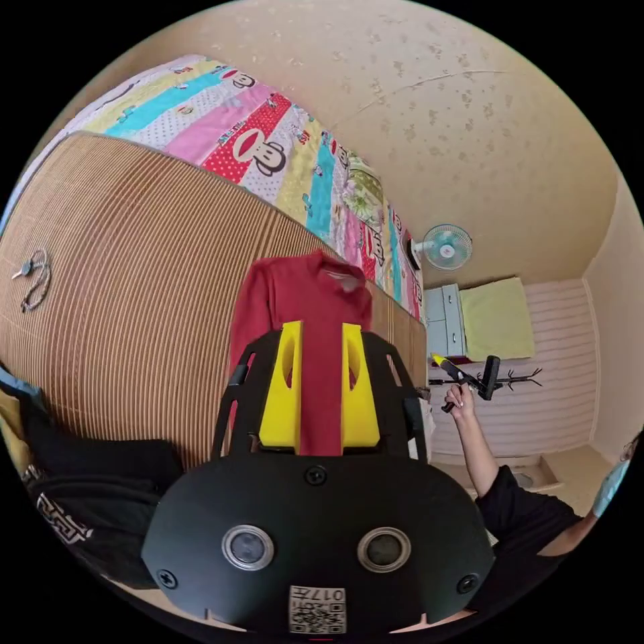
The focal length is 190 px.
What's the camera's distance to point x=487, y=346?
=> 5.5 feet
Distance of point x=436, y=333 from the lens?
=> 6.5 feet
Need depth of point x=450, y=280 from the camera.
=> 6.3 feet
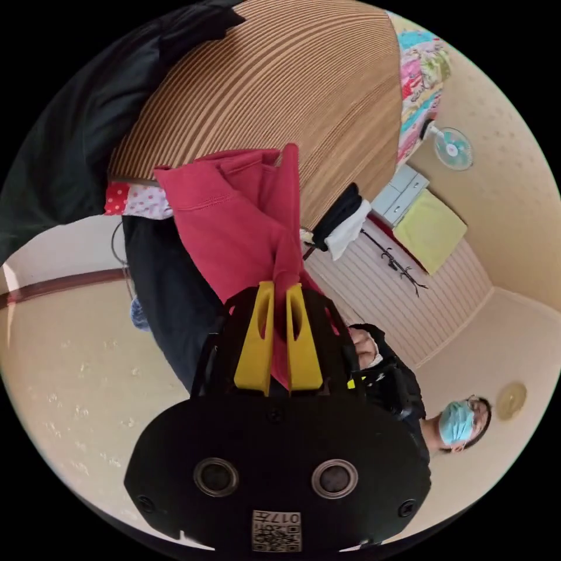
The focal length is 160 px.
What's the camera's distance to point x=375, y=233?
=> 7.1 feet
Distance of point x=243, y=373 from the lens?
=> 0.2 feet
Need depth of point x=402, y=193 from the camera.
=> 5.2 feet
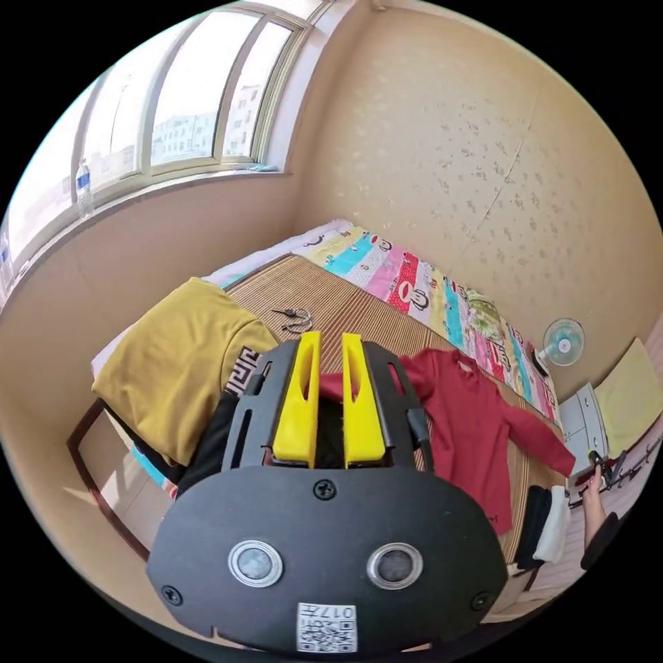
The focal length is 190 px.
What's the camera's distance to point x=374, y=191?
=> 3.6 feet
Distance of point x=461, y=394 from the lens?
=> 1.9 feet
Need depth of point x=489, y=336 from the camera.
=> 3.1 feet
